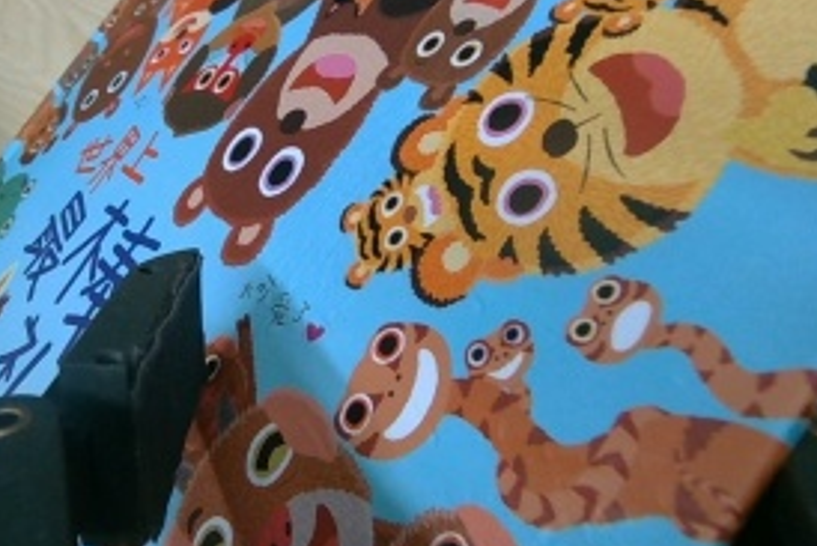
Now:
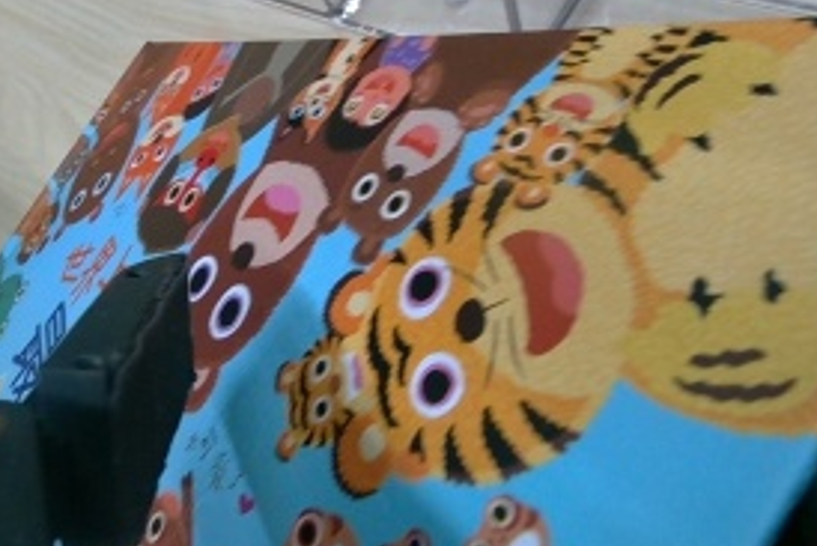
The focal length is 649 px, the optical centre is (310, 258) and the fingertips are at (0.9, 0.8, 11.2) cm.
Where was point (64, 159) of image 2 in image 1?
[69, 66]
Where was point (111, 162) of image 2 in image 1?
[126, 62]
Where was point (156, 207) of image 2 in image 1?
[185, 93]
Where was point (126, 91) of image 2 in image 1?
out of view
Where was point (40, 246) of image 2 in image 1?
[47, 146]
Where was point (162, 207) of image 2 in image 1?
[192, 92]
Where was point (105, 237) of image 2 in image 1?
[126, 128]
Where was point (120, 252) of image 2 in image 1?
[145, 139]
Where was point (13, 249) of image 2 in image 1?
[14, 152]
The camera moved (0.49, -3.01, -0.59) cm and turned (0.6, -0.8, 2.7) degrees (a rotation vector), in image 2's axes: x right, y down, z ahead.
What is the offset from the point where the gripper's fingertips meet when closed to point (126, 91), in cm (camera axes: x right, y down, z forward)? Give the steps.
Same point in image 1: out of view, so can't triangulate
Depth ≈ 25.4 cm
Right of the camera = (x − centre x) × depth ÷ focal length = (126 − 310) × 25.4 ÷ 649 = -7.2 cm
Down from the camera = (y − centre y) × depth ÷ focal length = (91 − 258) × 25.4 ÷ 649 = -6.5 cm
From the fingertips = (right, down, depth) − fingertips = (-7.2, -6.5, 25.4) − (0.9, 0.8, 11.2) = (-8.1, -7.3, 14.2) cm
If I closed now, would that point be between the fingertips? no
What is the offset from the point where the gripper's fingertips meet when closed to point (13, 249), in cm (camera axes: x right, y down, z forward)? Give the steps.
Same point in image 1: (14, 152)
Lens distortion: small
With the camera's turn undone = (14, 152) rotated by (-0.6, 0.8, -2.7) degrees = (21, 173)
Parallax in y = 173 − 249 = -76 px
Pixels from centre = 173 − 258 = -85 px
Depth = (focal length × move down − pixels from centre × move ahead) ÷ parallax = (649 × (-3.01) − (-85) × (-0.59)) ÷ (-76) = (-1953.49 − 50.15) ÷ (-76) = -2003.64 ÷ (-76) = 26.4 cm
Right of the camera = (x − centre x) × depth ÷ focal length = (13 − 310) × 26.4 ÷ 649 = -12.1 cm
Down from the camera = (y − centre y) × depth ÷ focal length = (249 − 258) × 26.4 ÷ 649 = -0.4 cm
From the fingertips = (right, down, depth) − fingertips = (-12.1, -0.4, 26.4) − (0.9, 0.8, 11.2) = (-13.0, -1.2, 15.2) cm
If I closed now, would that point be between the fingertips? no
